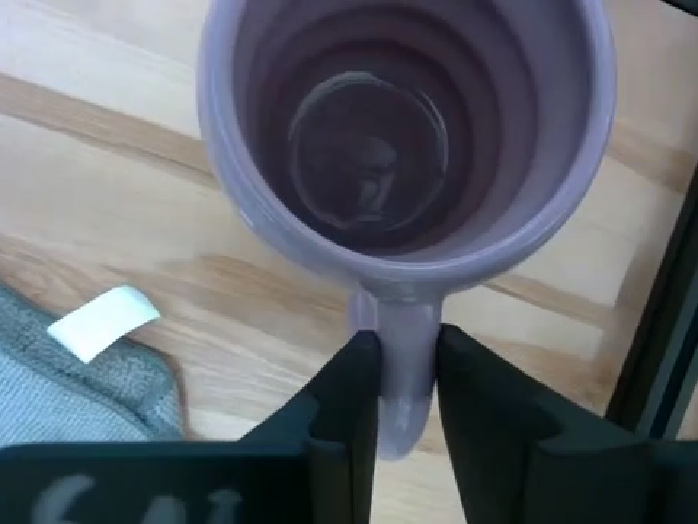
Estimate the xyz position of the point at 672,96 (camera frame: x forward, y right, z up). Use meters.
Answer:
(0.205, 0.144, 0.074)

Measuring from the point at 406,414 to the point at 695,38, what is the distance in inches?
8.67

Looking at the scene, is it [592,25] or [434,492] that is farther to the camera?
[434,492]

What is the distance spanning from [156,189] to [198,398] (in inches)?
3.36

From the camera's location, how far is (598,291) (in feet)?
0.678

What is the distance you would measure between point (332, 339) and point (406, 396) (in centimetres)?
10.0

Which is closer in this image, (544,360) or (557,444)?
(557,444)

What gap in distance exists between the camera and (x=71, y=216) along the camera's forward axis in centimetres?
18.5

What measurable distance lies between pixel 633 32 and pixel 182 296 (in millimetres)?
223

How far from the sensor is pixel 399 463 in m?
0.203

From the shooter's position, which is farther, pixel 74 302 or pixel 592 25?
pixel 74 302

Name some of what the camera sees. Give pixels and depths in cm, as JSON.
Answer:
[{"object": "lavender mug", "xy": [403, 133], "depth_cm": 15.1}]

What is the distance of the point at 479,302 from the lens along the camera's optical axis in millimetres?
202

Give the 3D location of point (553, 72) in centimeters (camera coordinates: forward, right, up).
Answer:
(10.1, 4.4, 4.1)

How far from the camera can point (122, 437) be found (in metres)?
0.180

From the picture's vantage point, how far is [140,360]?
0.185 meters

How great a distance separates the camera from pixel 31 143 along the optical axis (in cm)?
18.3

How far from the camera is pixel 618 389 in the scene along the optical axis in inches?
8.23
